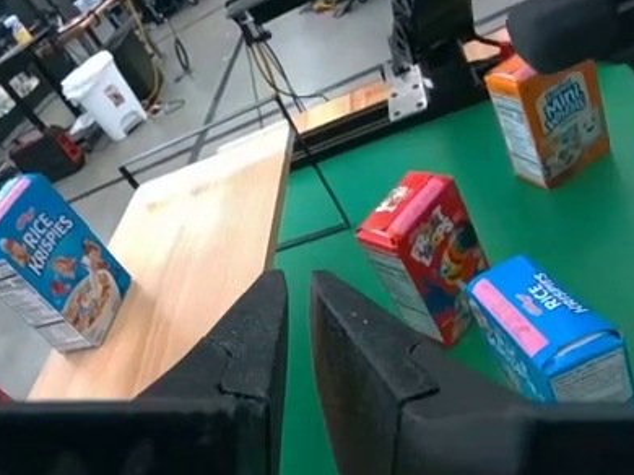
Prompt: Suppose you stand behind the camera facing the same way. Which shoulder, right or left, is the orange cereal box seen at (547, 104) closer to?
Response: right

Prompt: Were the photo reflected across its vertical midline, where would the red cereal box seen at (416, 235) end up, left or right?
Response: left

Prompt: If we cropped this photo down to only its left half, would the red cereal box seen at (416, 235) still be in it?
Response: no

